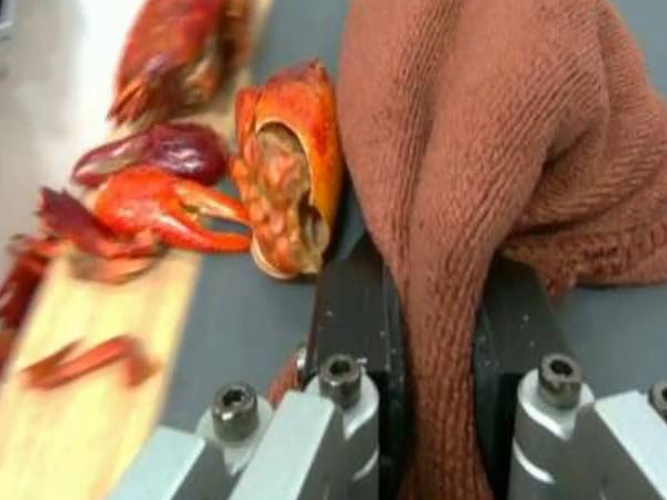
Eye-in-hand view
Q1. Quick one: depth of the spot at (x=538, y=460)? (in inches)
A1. 3.3

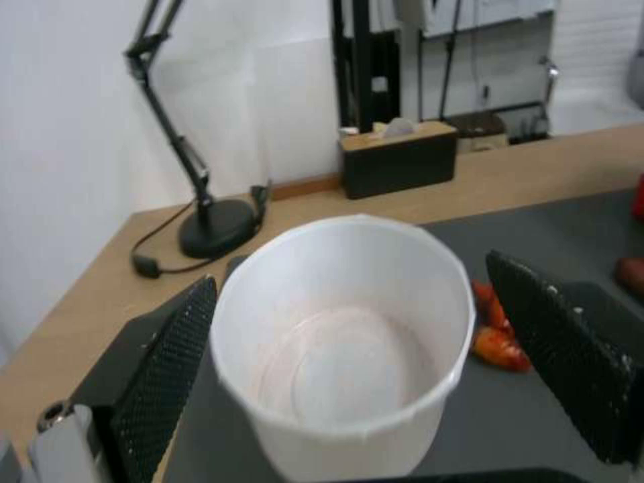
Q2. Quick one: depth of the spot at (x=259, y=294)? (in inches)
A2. 13.9

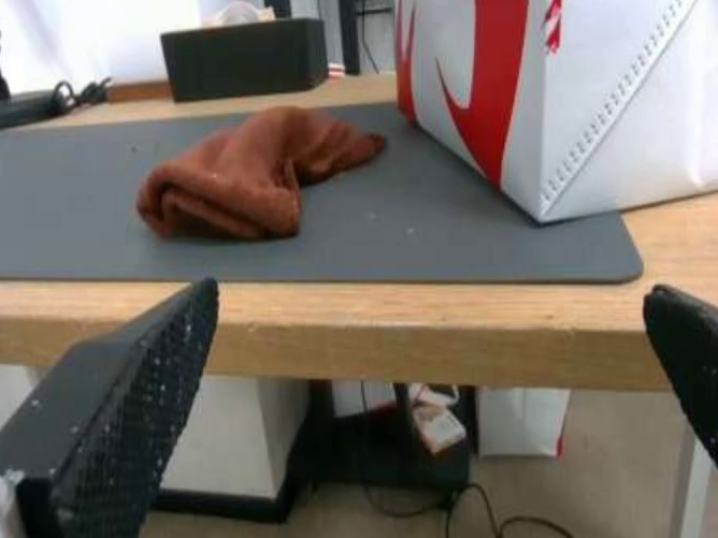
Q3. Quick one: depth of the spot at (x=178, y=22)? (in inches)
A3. 34.6

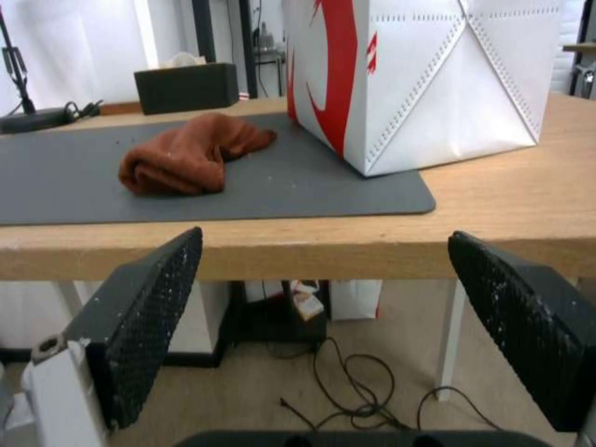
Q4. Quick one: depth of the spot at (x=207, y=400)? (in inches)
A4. 42.1

